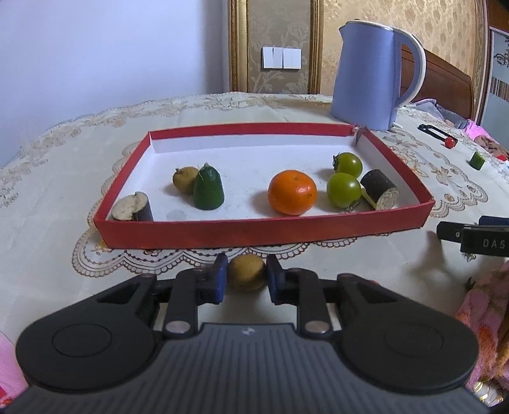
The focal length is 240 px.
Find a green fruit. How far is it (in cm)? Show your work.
Location: (343, 187)
Edges: (332, 175), (353, 203)
Apparent span = √((353 − 332)² + (203 − 175)²) = 35 px
Real span ≈ 3.3 cm
Distance from the camera = focal length × real span / apparent span = 240 × 3.3 / 35 = 22.6 cm
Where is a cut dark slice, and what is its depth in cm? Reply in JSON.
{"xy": [133, 207], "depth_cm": 17.1}
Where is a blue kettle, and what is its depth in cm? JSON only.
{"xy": [366, 98], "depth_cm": 39.4}
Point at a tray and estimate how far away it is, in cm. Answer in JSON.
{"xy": [248, 154], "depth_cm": 30.3}
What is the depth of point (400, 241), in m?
0.185
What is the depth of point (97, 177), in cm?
27.1
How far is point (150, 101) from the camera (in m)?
0.578
